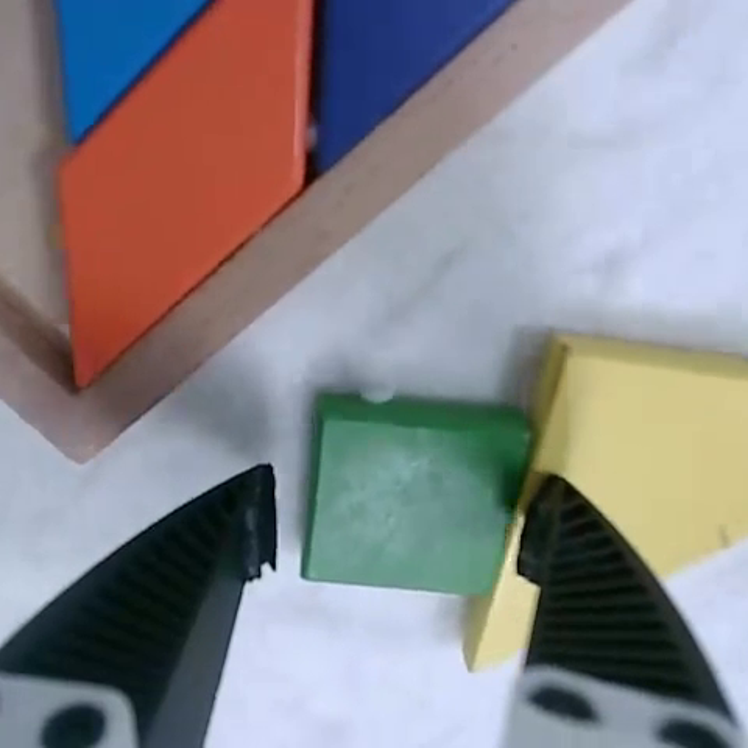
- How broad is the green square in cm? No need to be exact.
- about 4 cm
